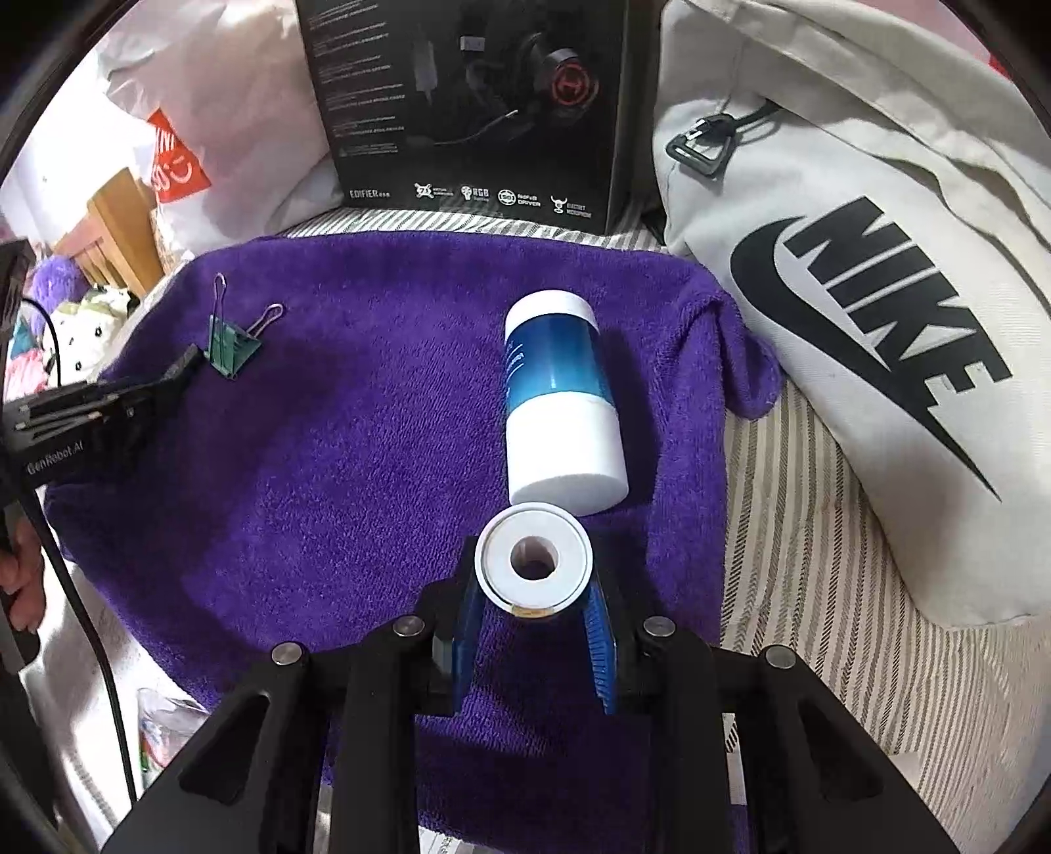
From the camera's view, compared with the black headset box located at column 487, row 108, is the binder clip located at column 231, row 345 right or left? Left.
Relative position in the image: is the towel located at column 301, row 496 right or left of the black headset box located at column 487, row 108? Left.
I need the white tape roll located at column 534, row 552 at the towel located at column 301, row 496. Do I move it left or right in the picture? Left.
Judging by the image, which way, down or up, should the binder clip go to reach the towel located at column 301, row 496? Down.
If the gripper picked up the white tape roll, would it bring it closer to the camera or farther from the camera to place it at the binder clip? Farther.
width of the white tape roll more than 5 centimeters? No.
